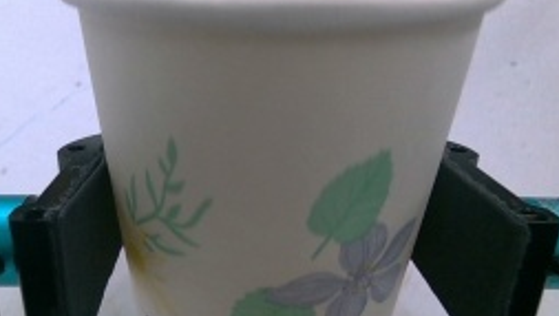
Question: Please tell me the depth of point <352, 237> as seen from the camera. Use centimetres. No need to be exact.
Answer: ~7 centimetres

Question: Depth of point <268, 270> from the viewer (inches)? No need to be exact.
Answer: ~3 inches

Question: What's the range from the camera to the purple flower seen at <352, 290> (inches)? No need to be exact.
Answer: ~3 inches

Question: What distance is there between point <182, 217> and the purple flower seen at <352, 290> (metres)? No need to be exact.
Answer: ~0.03 metres

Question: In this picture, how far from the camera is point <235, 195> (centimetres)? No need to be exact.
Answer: ~7 centimetres

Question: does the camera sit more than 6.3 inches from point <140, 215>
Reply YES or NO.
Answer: NO

